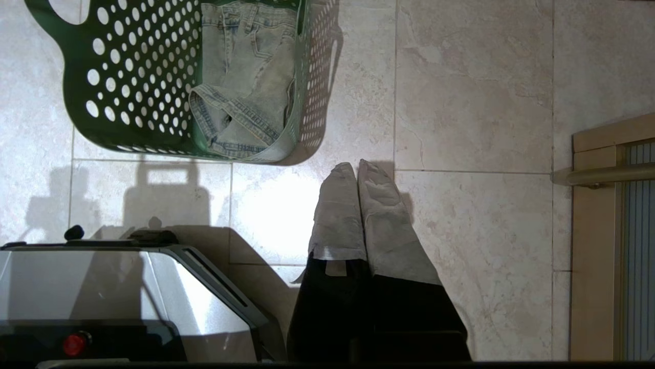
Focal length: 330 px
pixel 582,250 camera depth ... 27 inches
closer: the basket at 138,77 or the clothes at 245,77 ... The basket
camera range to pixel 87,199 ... 27 inches
